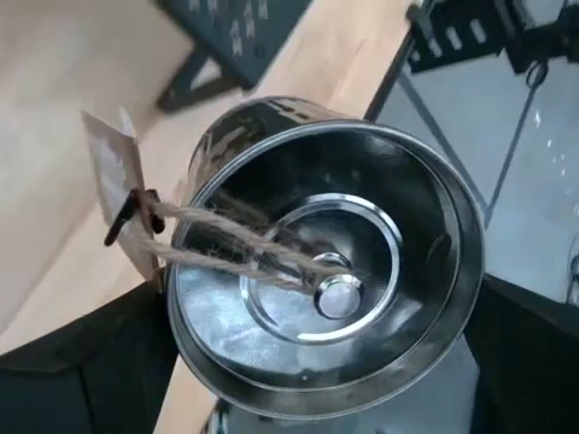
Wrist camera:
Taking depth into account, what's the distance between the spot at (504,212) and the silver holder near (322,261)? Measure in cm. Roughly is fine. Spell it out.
two hundred sixty-six centimetres
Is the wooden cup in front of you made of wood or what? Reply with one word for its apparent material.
Metal
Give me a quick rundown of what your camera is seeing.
A shiny, round vessel fills the middle of the view, with a loop of twine and a card-like tag at its opening. Dark gripper parts show at the lower left and right edges. Behind are a pale wood-toned surface, a grey area and some black slotted objects.
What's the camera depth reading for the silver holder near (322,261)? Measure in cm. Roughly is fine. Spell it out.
ten centimetres
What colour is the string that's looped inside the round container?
The string is a light tan colour.
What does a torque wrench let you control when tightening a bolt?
How much twisting force is applied
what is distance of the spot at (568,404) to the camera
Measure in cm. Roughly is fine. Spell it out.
seven centimetres
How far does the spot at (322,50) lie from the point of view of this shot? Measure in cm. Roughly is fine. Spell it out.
forty-five centimetres
